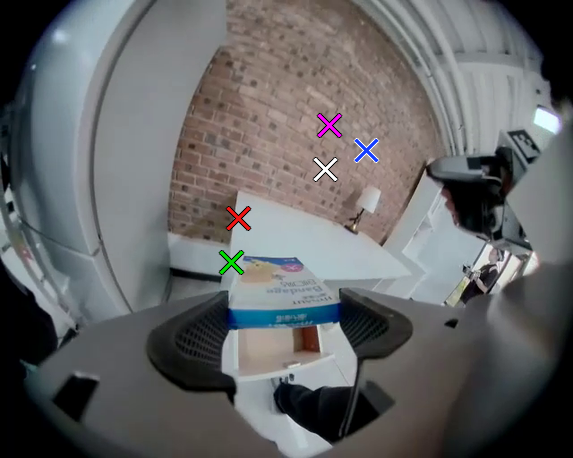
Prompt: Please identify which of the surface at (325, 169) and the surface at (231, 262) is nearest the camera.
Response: The surface at (231, 262)

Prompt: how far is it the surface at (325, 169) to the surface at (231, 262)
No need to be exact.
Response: 33 in

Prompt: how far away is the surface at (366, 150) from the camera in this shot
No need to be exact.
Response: 34 in

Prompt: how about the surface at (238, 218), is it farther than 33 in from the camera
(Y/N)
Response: N

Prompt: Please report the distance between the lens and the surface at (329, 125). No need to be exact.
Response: 28 in

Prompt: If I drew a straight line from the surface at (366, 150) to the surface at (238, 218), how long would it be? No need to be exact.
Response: 41 in

